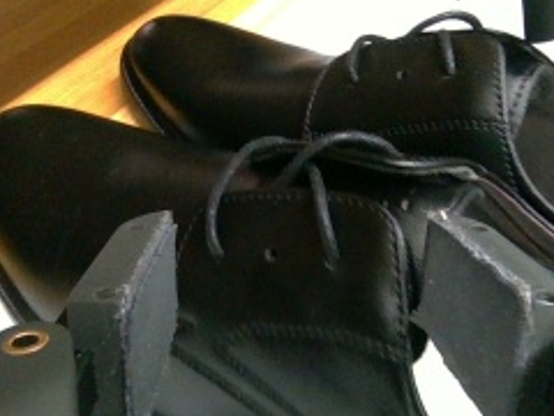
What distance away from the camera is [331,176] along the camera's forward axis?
13.4 cm

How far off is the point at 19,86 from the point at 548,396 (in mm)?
293

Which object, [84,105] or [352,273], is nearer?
[352,273]

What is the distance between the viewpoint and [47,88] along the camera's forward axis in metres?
0.280

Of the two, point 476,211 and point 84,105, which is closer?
point 476,211

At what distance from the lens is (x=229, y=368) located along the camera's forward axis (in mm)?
120

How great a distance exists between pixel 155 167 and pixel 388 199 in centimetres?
8.5

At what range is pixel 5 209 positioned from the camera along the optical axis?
0.597 ft

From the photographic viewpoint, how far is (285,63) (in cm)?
22.8

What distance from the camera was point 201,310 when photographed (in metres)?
0.123

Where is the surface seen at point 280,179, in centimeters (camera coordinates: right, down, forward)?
(0.1, -0.8, 13.9)

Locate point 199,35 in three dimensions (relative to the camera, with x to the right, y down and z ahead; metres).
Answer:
(-0.039, -0.086, 0.250)

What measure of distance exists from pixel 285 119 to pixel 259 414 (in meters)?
0.122

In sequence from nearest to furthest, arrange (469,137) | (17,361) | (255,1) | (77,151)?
(17,361), (469,137), (77,151), (255,1)

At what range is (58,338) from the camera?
0.065 m

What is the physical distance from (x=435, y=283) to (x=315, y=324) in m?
0.025

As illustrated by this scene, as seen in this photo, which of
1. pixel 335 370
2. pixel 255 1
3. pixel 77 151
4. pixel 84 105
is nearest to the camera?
pixel 335 370

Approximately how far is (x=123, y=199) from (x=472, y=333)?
12.2 centimetres

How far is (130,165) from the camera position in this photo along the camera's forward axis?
17.6 centimetres

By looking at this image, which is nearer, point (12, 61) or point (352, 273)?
point (352, 273)

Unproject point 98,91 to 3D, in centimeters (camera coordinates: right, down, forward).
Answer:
(-10.2, -6.7, 28.3)

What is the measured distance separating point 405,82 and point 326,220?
93 millimetres

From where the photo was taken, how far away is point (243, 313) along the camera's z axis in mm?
114
